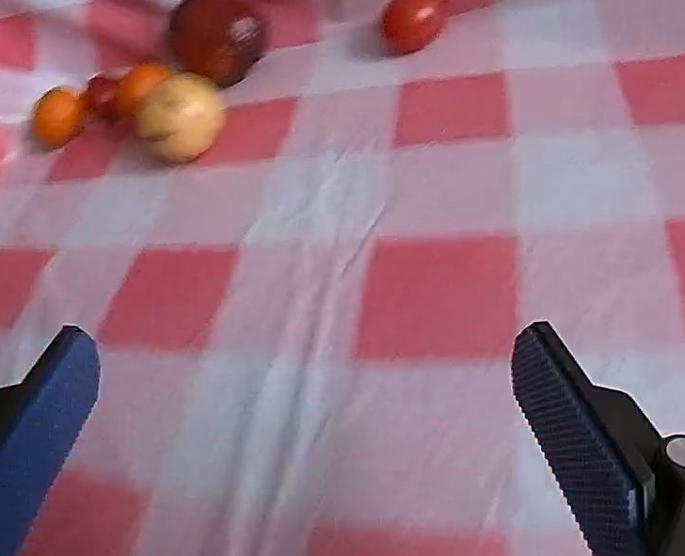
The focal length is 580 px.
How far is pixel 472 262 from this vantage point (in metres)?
0.204

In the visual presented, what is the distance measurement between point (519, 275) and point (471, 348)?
0.107ft

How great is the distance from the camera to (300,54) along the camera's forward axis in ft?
1.104

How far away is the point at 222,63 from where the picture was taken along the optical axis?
315 millimetres

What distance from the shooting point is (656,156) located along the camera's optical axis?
20.9cm

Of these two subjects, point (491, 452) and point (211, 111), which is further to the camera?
point (211, 111)

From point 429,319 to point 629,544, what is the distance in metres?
0.130

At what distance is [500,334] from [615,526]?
11.3 centimetres

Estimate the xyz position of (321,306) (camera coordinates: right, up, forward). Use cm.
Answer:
(-0.8, -1.0, 21.1)

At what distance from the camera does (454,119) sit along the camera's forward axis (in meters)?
0.259

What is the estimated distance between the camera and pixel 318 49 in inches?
13.17

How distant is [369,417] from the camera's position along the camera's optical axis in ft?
0.583

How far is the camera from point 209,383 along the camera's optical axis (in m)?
0.200

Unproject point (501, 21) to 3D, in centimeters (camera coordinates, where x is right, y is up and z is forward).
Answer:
(9.1, 13.9, 29.1)

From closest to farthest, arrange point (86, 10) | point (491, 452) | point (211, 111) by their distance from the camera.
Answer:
point (491, 452) → point (211, 111) → point (86, 10)

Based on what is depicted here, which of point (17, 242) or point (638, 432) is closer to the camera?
point (638, 432)

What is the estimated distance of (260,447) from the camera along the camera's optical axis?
0.590 feet

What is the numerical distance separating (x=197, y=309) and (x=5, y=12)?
326mm

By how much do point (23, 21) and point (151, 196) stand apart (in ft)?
0.735

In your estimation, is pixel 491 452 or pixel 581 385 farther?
pixel 491 452

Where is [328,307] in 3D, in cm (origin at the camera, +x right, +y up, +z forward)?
(-0.5, -1.1, 21.0)

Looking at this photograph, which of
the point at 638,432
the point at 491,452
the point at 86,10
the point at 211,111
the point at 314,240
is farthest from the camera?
the point at 86,10

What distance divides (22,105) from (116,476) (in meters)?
0.303
